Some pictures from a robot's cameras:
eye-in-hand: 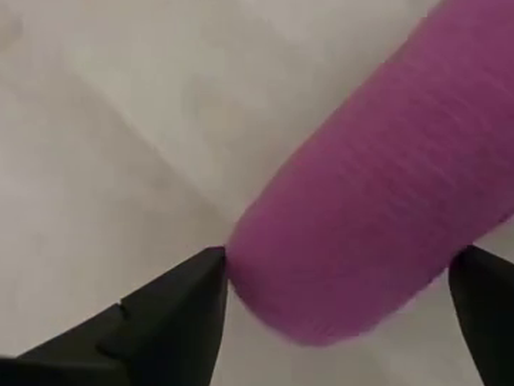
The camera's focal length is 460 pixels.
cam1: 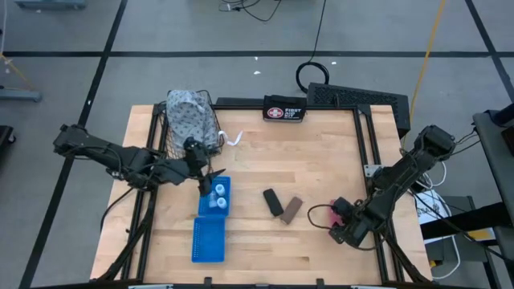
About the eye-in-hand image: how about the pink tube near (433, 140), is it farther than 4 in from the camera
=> nope
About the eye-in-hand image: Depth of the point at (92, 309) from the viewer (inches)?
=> 6.4 in
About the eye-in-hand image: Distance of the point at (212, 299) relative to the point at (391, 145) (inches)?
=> 1.8 in
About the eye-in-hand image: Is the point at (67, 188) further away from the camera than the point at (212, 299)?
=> yep
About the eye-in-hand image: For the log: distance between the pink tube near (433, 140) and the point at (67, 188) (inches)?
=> 4.6 in
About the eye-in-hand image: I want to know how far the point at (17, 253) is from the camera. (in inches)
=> 6.5 in
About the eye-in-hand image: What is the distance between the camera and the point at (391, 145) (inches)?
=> 3.5 in
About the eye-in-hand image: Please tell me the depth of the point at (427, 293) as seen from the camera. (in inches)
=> 5.1 in
